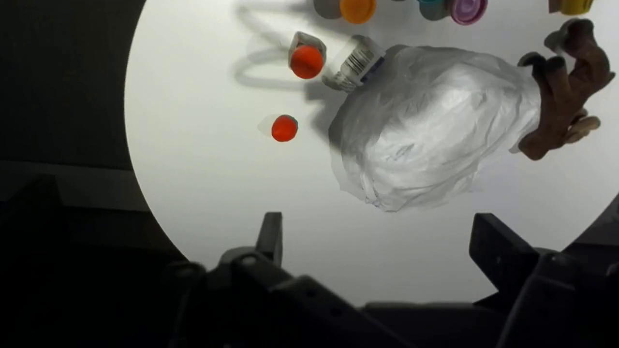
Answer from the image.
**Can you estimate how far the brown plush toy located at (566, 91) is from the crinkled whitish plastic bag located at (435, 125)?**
~0.217 m

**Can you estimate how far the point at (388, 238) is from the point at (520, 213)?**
~0.293 m

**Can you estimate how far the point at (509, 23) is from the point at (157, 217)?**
~0.733 m

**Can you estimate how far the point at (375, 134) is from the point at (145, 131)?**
~0.418 m

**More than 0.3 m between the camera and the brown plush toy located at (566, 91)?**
yes

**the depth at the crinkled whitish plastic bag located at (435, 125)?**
~0.643 m

